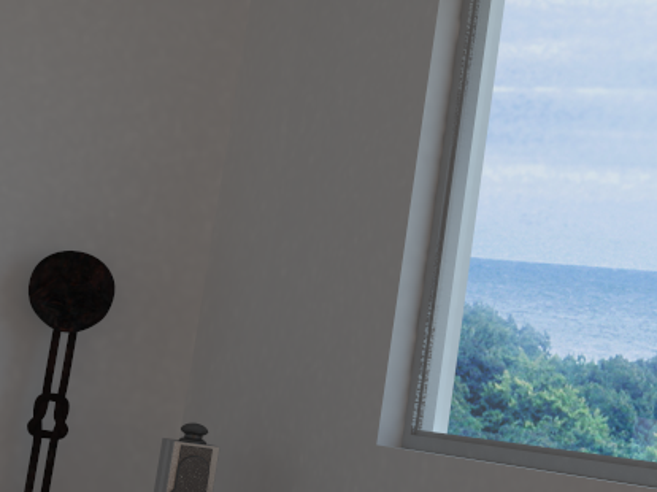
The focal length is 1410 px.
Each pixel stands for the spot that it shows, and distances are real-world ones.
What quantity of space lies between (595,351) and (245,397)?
74.8 inches

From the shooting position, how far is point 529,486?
13.5ft

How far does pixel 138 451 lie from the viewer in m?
6.00

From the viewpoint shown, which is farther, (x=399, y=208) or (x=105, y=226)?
(x=105, y=226)

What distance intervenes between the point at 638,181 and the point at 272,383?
6.31ft

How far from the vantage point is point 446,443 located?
4668 mm

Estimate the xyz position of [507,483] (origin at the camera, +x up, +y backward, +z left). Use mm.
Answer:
(-713, -4216, -537)

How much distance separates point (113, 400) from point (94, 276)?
2.00 ft

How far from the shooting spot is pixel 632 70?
428cm

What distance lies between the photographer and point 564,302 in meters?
4.35

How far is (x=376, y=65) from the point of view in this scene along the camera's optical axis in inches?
209

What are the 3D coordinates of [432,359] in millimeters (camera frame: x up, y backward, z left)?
(-393, -4873, -361)

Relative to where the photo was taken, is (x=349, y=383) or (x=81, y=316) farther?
(x=81, y=316)

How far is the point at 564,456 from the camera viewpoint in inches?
165

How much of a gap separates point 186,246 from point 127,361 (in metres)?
0.55

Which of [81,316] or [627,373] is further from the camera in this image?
[81,316]

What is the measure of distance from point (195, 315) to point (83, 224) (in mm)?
641

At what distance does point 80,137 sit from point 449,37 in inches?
67.7

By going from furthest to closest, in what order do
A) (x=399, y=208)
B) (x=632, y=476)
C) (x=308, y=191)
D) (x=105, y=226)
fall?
(x=105, y=226) > (x=308, y=191) > (x=399, y=208) > (x=632, y=476)

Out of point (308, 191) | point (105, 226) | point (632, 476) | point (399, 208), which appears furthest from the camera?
point (105, 226)

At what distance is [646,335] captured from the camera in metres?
4.01

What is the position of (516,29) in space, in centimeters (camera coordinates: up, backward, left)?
(75, -482, -65)

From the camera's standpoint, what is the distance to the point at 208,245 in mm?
6197
